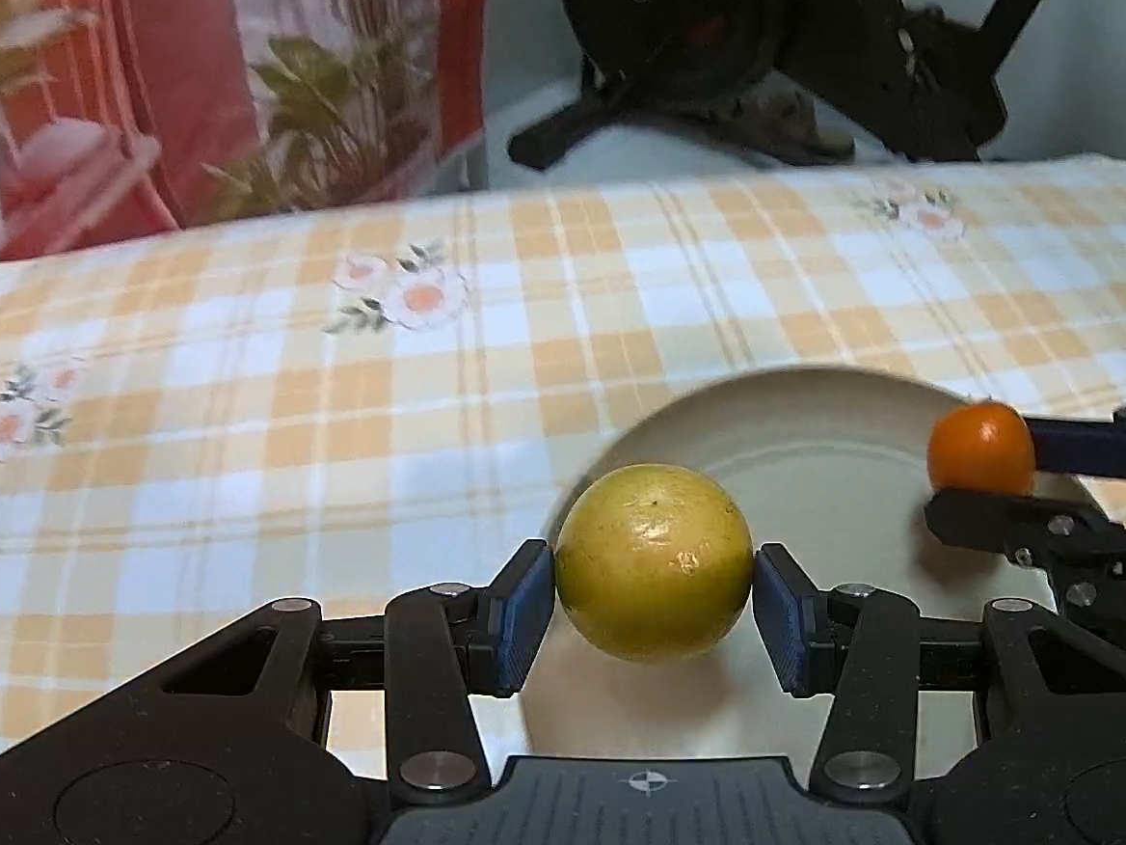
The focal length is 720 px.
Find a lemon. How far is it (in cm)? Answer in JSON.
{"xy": [656, 554], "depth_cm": 13.8}
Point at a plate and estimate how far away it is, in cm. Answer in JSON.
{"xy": [821, 454], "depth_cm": 24.6}
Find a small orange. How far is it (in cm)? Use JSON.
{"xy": [982, 446], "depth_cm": 19.4}
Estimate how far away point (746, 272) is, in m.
0.327
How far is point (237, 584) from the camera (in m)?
0.203
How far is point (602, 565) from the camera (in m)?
0.139
